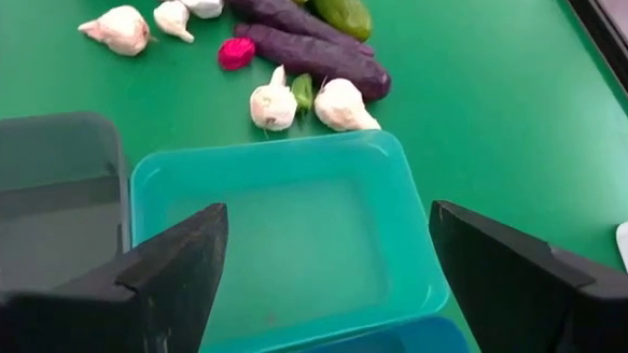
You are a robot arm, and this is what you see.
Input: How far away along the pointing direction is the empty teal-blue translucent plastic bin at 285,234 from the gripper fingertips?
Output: Approximately 5.8 inches
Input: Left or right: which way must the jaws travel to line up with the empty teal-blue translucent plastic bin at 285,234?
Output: Left
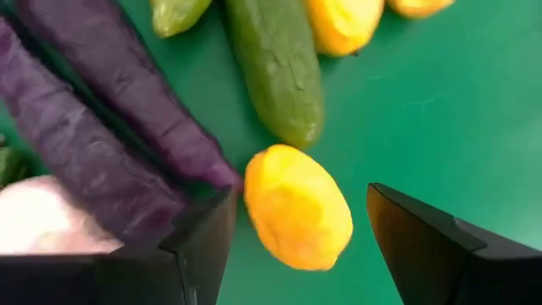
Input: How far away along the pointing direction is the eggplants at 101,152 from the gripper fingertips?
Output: Approximately 0.8 inches
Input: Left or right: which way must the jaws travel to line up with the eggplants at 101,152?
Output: Left
